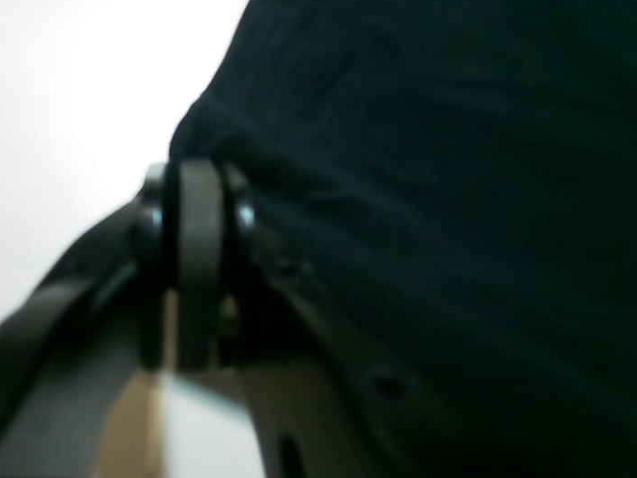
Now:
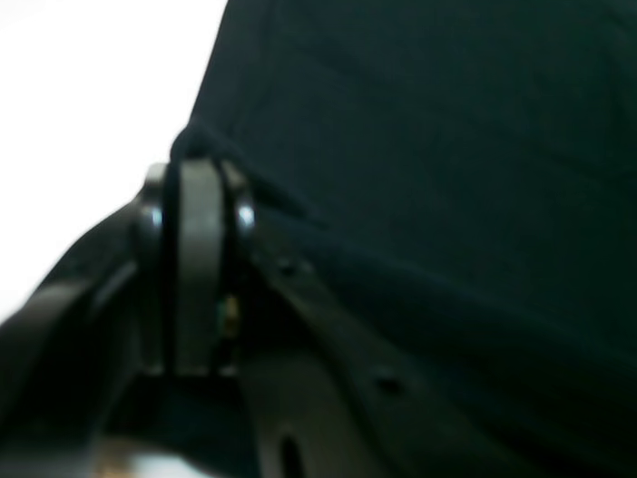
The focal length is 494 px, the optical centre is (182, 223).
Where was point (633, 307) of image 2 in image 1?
out of view
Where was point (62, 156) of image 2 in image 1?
out of view
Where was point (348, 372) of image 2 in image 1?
on the gripper
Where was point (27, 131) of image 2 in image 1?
out of view
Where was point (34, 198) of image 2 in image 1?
out of view
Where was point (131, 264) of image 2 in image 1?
on the gripper
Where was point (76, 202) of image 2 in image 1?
out of view
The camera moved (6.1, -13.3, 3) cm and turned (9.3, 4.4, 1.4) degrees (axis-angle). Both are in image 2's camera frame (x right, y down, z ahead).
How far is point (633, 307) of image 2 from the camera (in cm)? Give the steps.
Same point in image 1: out of view, so can't triangulate
Depth by eye ≈ 24.8 cm
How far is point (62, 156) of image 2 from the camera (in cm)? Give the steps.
Same point in image 1: out of view, so can't triangulate
Depth by eye ≈ 20.6 cm
